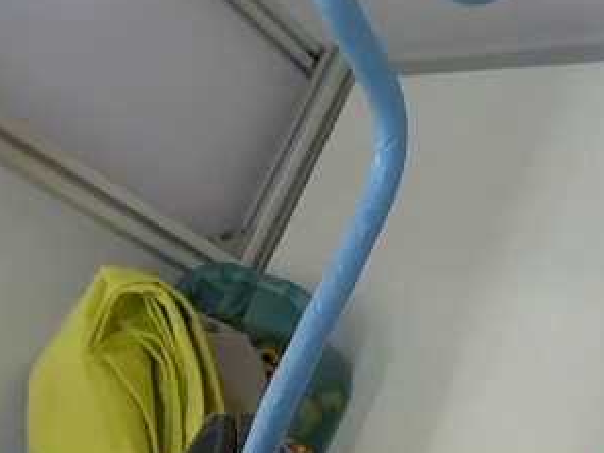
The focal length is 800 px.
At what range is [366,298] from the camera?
74.0 centimetres

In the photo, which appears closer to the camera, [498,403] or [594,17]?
[498,403]

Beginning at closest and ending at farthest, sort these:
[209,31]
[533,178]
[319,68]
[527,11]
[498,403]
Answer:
1. [498,403]
2. [533,178]
3. [527,11]
4. [209,31]
5. [319,68]

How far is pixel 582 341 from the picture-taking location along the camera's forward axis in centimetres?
57.7

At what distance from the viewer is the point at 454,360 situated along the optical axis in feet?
2.105

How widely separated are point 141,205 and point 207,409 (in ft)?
0.901

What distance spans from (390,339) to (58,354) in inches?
11.39

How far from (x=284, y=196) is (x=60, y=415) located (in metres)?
0.350

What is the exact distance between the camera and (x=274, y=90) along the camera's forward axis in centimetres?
94.6

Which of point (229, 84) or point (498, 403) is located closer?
point (498, 403)

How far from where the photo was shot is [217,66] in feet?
2.926

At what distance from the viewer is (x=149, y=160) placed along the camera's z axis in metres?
0.845

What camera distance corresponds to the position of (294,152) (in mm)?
897

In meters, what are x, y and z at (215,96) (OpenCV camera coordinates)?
(-0.096, -0.140, 0.893)

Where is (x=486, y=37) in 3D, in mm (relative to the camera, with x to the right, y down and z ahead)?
(175, -177, 796)

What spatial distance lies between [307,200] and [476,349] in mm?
299

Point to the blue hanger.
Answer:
(376,172)

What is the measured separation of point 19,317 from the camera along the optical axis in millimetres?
753
